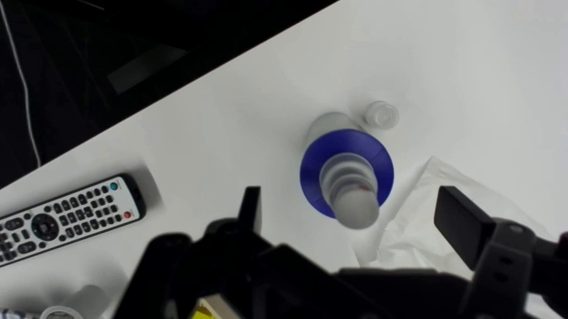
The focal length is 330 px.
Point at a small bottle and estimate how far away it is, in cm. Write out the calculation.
Position in the image: (381, 115)
Endpoints: (367, 110), (398, 120)
Span in the image = sqrt((398 - 367)^2 + (120 - 110)^2) = 33 px
Actual span: about 2.9 cm
Distance from the camera = focal length * actual span / span in the image = 330 * 2.9 / 33 = 29.0 cm
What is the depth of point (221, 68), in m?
0.301
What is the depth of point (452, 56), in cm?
28.4
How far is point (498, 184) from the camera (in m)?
0.305
